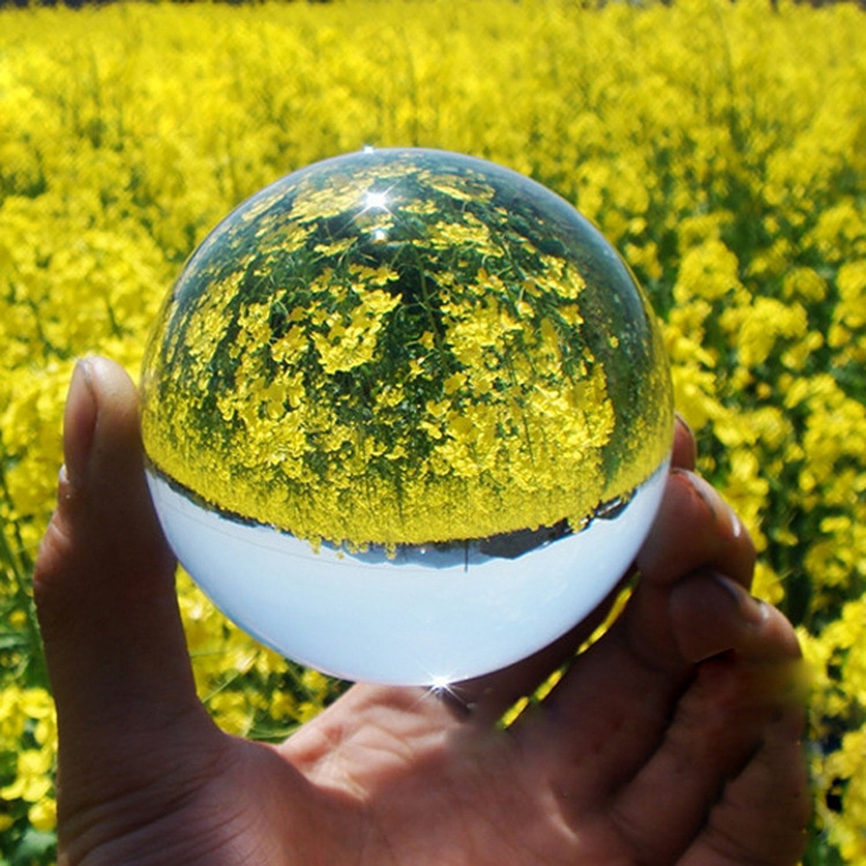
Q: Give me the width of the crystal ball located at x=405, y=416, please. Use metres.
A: 0.079 m
